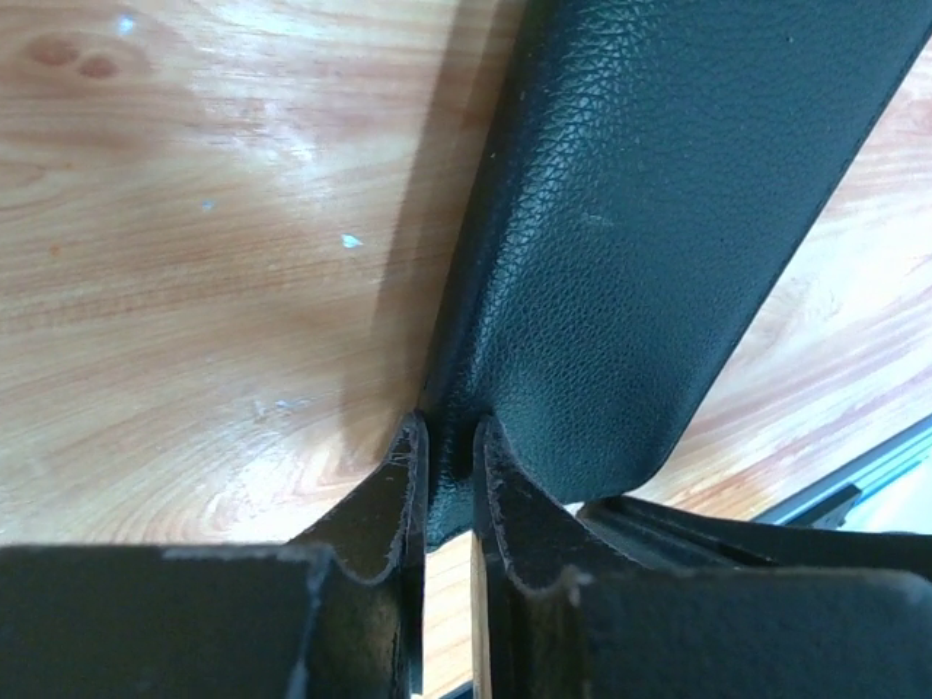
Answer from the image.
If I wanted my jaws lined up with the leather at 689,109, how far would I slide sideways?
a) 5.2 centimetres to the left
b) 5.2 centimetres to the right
b
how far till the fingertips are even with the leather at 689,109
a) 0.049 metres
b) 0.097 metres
a
